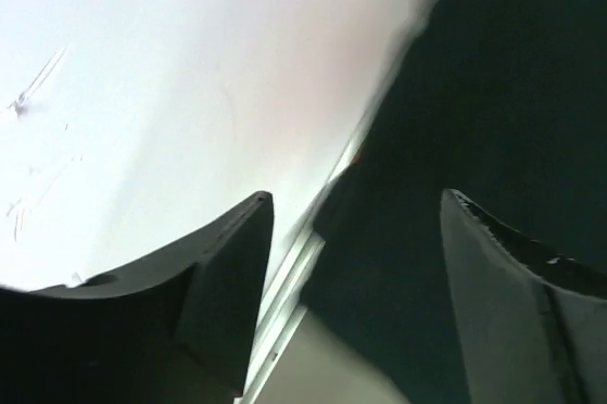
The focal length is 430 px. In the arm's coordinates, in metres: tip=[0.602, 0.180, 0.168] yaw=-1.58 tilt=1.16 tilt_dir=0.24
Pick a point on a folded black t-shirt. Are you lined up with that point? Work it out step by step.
Folded black t-shirt: pixel (543, 102)
Where the gripper would land, going straight down: (455, 217)
Offset right in the picture ≈ 0.053 m
Offset up in the picture ≈ 0.060 m
Picture right, in the arm's axes = (cos(yaw), sin(yaw)) = (cos(-1.58), sin(-1.58)) = (-0.009, -1.000)
Picture up, in the arm's axes = (-sin(yaw), cos(yaw)) = (1.000, -0.009)
Move = offset right · picture right + offset up · picture up = 0.053 · (-0.009, -1.000) + 0.060 · (1.000, -0.009) = (0.060, -0.054) m
New position = tip + move = (0.602, 0.180) + (0.060, -0.054) = (0.662, 0.126) m
Distance to move = √(0.060² + (-0.054)²) = 0.081 m
Lined up (within 0.02 m)? 0.081 ≥ 0.02, so no
